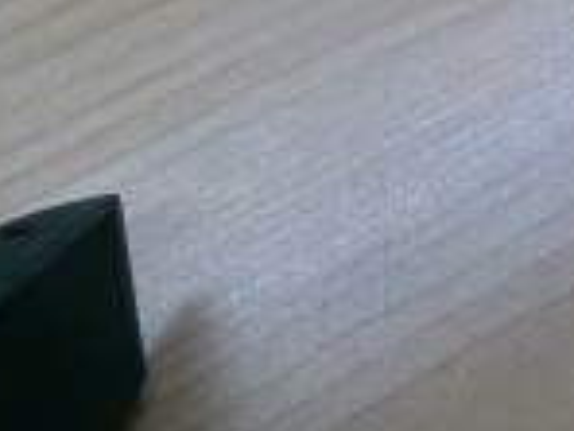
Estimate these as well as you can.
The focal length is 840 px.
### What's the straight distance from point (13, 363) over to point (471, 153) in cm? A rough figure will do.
6

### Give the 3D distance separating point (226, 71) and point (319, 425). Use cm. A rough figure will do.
5

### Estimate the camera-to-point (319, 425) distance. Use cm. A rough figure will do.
10

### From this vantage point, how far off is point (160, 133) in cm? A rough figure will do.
12

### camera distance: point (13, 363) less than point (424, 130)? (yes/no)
yes

